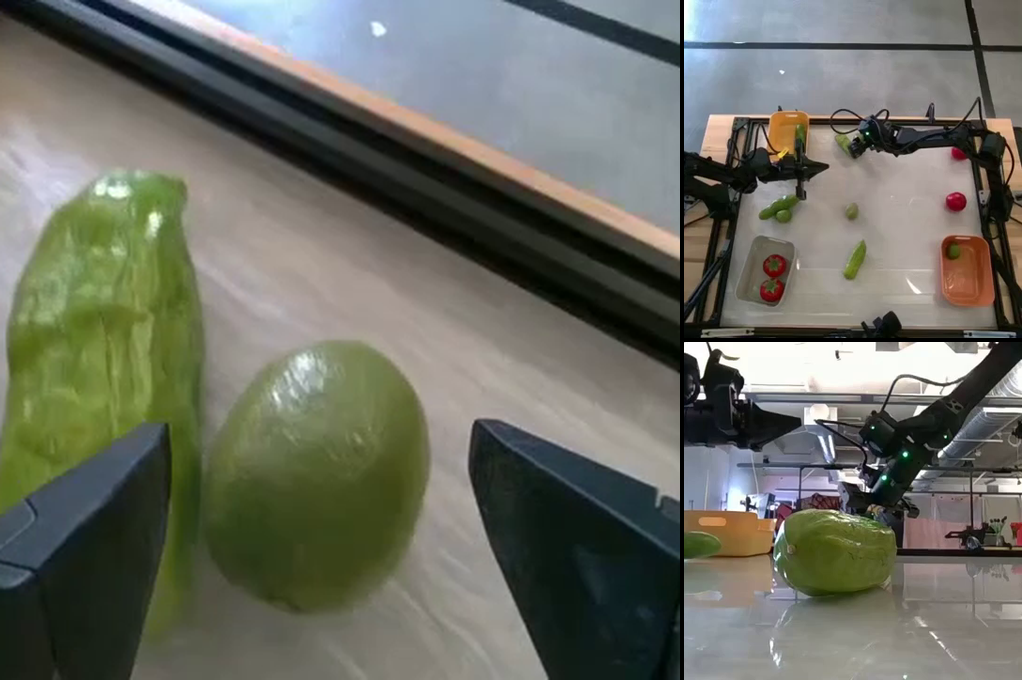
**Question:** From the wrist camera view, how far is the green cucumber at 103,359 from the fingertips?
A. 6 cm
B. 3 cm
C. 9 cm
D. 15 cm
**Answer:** A

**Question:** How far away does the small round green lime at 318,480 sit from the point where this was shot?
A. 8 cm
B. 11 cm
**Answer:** B

